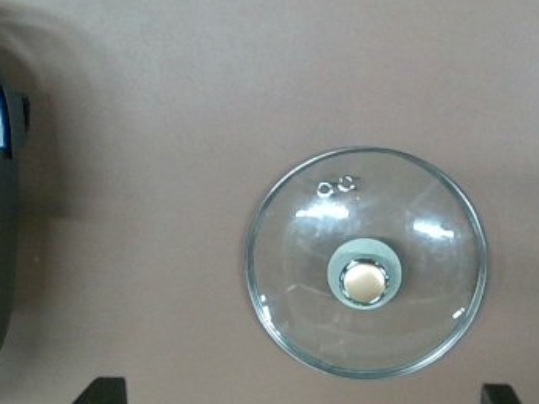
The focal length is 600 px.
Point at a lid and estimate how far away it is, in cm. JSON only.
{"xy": [366, 256], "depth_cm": 55.5}
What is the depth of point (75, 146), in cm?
60.0
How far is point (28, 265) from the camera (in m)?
0.619
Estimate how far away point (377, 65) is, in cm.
58.2
